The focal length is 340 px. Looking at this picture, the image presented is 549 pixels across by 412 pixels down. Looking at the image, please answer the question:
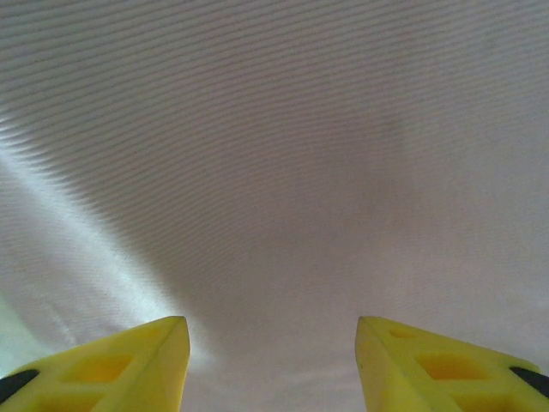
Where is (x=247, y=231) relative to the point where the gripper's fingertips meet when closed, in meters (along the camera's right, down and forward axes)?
(-0.008, -0.027, 0.018)

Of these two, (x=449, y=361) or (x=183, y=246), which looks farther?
(x=183, y=246)

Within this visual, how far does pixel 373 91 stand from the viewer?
0.09m

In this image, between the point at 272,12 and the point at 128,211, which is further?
the point at 128,211

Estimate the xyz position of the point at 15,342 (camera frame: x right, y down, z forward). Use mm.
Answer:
(-106, 56, 139)

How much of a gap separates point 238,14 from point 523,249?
117 millimetres

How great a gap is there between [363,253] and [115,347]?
7.9 cm

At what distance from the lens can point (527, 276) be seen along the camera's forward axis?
0.12m

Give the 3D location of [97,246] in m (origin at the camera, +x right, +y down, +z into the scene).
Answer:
(-0.059, 0.013, 0.114)

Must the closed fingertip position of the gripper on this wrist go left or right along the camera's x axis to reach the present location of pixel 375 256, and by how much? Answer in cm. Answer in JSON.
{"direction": "right", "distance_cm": 3.5}

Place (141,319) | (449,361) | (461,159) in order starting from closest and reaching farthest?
(449,361) < (461,159) < (141,319)

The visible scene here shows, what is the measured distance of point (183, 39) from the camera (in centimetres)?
8.3

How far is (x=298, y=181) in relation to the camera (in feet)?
0.33

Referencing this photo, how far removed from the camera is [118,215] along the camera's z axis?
10.8cm

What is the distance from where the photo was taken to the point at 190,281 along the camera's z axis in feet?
0.40

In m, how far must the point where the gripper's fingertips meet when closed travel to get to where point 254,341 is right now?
0.05

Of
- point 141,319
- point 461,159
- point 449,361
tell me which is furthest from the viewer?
point 141,319

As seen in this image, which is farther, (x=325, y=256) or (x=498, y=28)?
(x=325, y=256)

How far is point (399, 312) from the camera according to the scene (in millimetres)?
128

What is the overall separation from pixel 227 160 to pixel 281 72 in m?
0.03

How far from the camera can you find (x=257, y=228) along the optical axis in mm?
110

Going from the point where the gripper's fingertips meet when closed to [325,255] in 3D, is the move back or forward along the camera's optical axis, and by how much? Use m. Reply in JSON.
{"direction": "forward", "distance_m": 0.022}

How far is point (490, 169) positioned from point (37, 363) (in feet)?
0.41

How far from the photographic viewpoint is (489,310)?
0.13 metres

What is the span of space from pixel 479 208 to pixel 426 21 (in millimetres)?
59

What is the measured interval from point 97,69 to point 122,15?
1.5cm

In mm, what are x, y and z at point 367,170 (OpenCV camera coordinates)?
(29, -11, 100)
